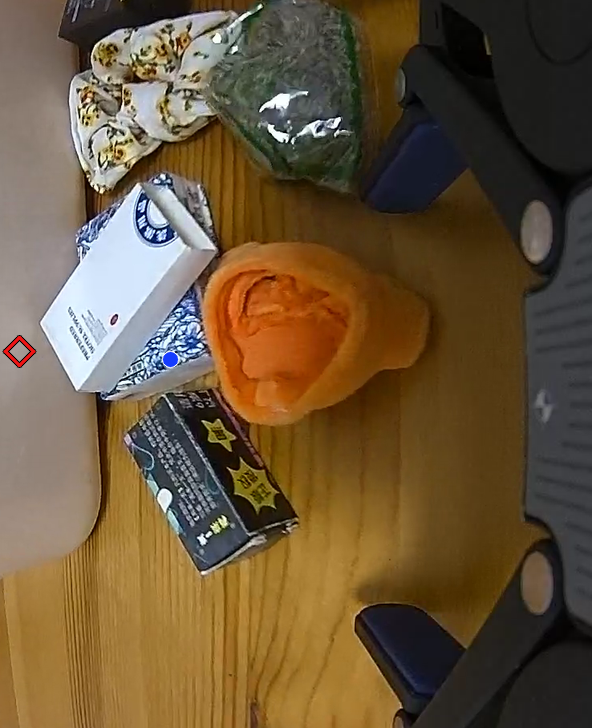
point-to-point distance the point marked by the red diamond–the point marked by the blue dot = 0.051m
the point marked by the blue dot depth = 0.172m
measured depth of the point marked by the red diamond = 0.176m
